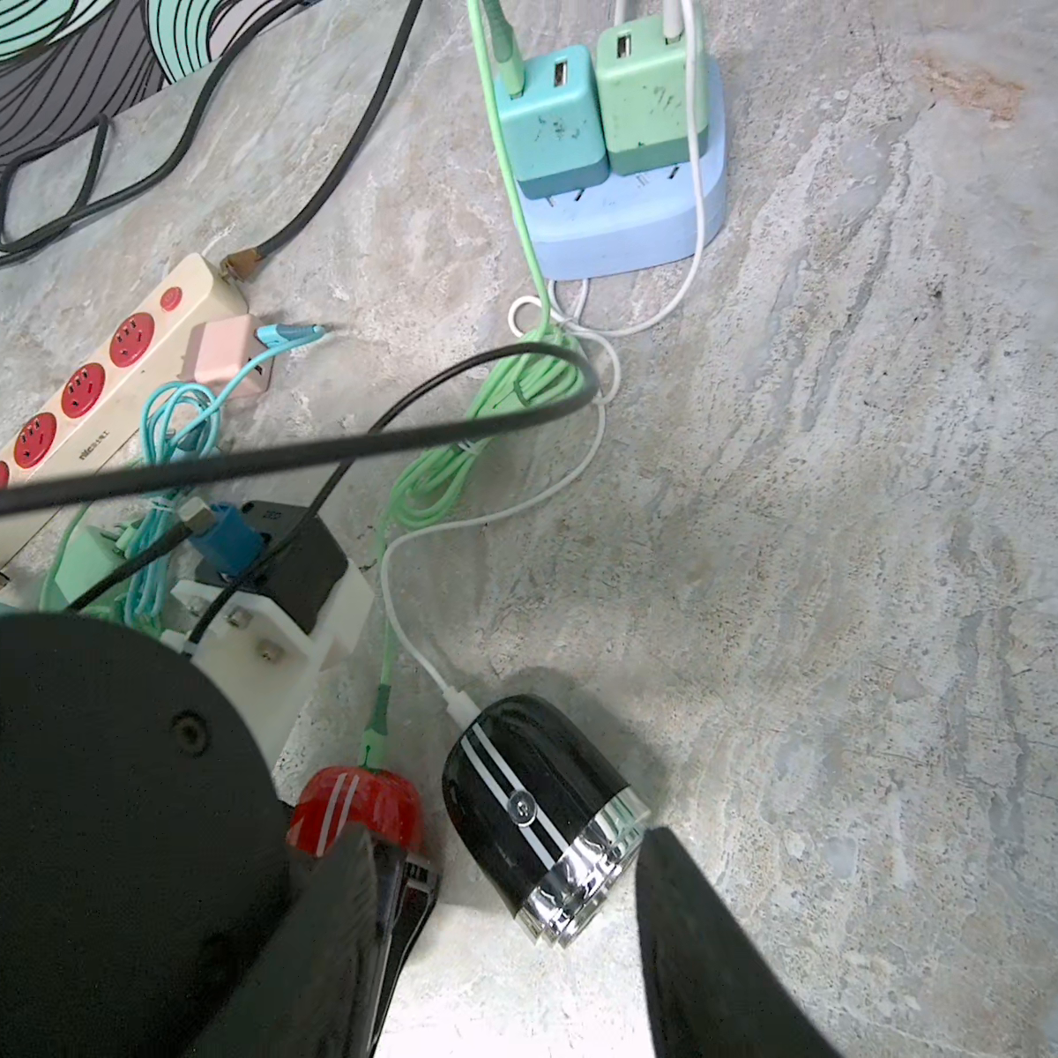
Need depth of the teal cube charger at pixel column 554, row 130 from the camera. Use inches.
10in
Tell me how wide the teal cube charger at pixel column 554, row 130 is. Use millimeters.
41mm
